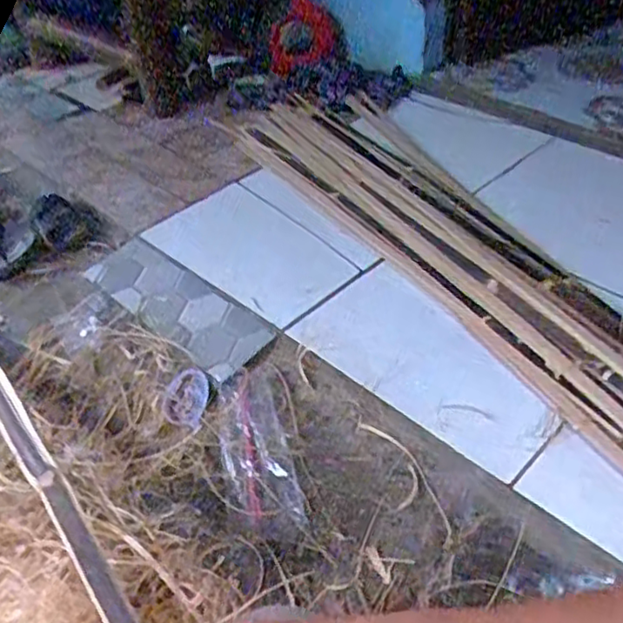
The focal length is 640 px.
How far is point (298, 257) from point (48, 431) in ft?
1.575

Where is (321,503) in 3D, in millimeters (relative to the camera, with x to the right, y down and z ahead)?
(13, 239, 803)

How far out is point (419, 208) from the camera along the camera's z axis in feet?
3.714

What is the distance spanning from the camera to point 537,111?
1.229 metres

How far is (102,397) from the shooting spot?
0.944m

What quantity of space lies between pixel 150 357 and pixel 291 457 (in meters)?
0.281

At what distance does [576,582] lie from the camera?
2.267 feet

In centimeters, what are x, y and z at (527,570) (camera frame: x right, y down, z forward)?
(24.0, 28.8, 71.0)

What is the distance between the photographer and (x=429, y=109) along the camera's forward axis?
139.9 cm

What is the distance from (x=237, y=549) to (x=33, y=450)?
264 millimetres

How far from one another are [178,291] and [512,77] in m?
0.703

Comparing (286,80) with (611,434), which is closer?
(611,434)

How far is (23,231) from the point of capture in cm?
121.3

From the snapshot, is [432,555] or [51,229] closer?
[432,555]

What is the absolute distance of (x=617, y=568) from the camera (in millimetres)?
681

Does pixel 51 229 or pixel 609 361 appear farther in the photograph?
pixel 51 229

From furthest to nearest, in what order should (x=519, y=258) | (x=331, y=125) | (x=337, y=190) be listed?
(x=331, y=125)
(x=337, y=190)
(x=519, y=258)

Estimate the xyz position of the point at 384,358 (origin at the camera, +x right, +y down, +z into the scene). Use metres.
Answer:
(0.104, 0.068, 0.923)

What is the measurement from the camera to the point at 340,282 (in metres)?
1.067

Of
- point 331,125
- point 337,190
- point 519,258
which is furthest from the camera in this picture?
point 331,125

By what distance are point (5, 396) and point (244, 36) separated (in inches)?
38.65

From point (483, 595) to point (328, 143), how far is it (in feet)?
3.053

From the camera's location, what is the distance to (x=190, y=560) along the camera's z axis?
76.2cm
